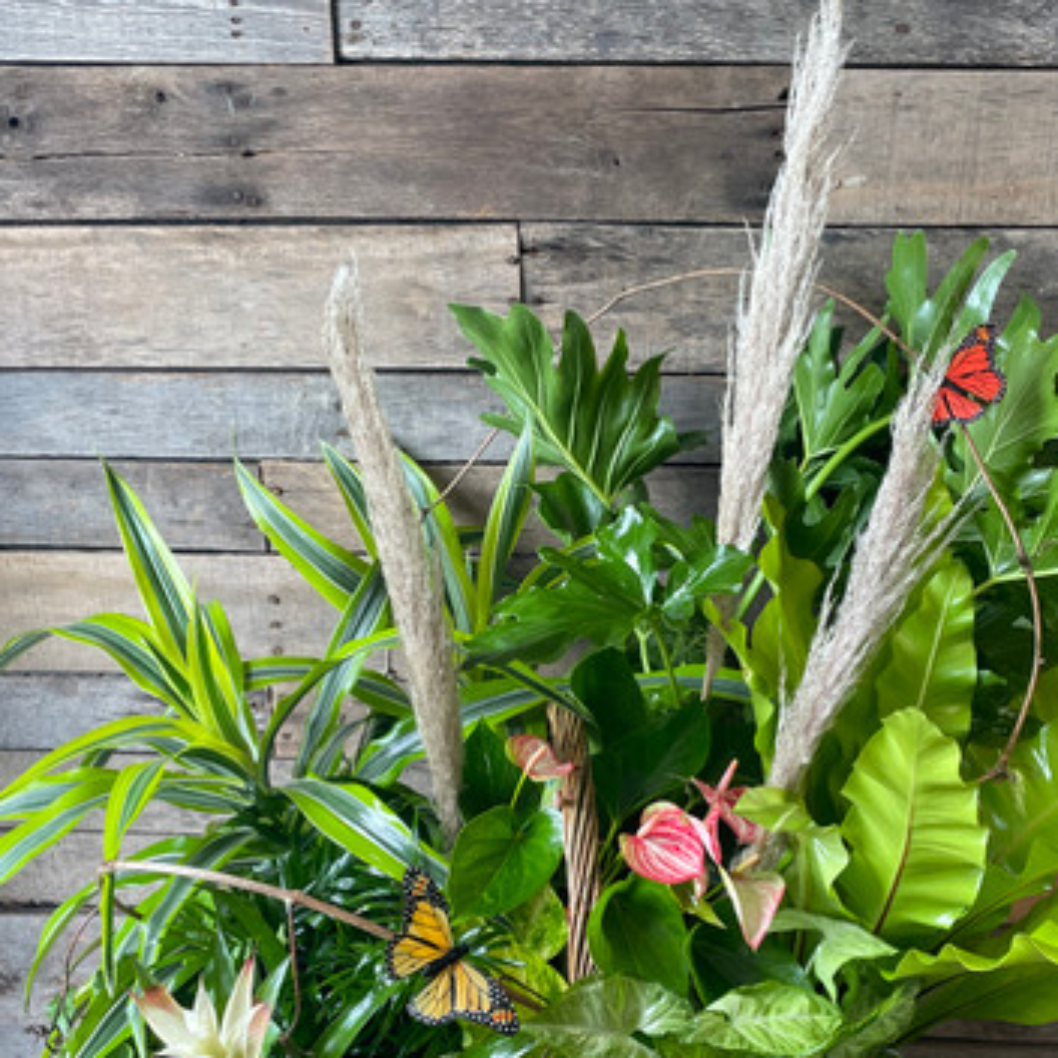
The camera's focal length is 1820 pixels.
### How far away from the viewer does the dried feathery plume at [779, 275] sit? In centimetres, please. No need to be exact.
around 92 centimetres

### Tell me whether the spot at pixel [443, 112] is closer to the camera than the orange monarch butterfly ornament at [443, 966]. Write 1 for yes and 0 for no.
0

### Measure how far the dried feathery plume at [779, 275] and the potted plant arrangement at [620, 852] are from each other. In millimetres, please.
around 328 millimetres

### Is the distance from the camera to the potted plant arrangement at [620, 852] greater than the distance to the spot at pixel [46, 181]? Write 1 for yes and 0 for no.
0

